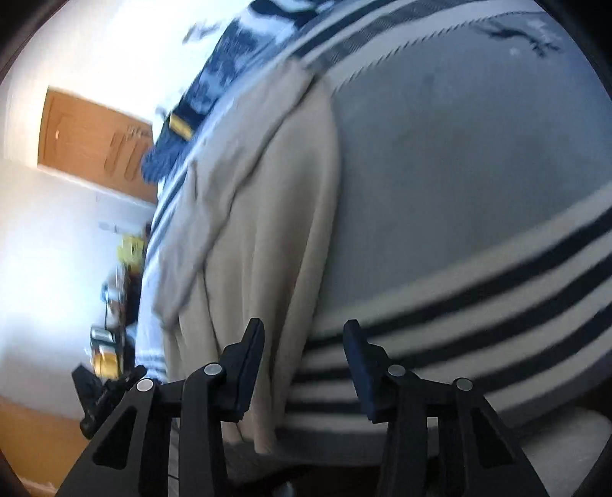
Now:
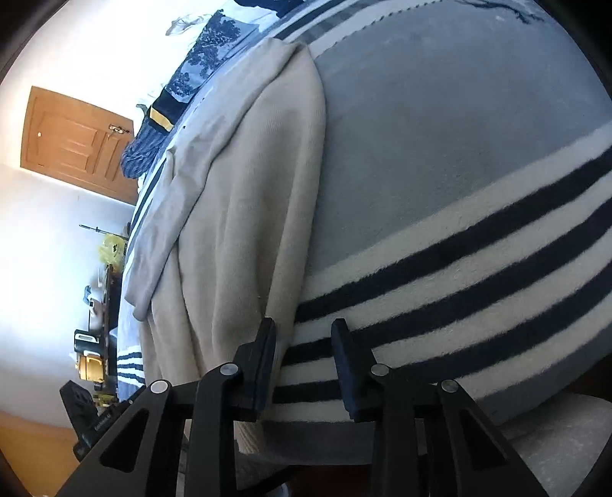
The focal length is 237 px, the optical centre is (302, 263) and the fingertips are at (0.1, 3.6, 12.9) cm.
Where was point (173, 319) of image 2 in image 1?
[201, 337]
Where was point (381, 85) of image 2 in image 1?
[394, 136]
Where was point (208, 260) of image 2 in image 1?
[234, 288]
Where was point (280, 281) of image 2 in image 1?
[293, 316]
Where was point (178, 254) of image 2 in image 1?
[204, 276]
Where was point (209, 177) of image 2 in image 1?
[234, 206]
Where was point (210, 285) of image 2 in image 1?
[238, 314]
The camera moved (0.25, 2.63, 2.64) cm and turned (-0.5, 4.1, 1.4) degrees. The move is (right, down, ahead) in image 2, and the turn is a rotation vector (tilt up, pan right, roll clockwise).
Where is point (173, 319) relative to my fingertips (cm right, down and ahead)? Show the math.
Same point in image 1: (201, 337)
Lens distortion: too large to triangulate
Depth ≈ 20.4 cm
Right of the camera ≈ -12.8 cm
Down from the camera ≈ 5.4 cm
Offset = (right, down, depth) - fingertips = (-12.8, 5.4, 20.4) - (0.1, 3.6, 12.9) = (-12.9, 1.8, 7.5) cm
Between the fingers? no
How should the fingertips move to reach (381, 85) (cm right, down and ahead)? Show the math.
Same point in image 1: (394, 136)
Lens distortion: too large to triangulate
Depth ≈ 12.9 cm
Right of the camera ≈ 5.8 cm
Down from the camera ≈ -13.0 cm
Offset = (right, down, depth) - fingertips = (5.8, -13.0, 12.9) - (0.1, 3.6, 12.9) = (5.7, -16.6, 0.0) cm
Between the fingers? no
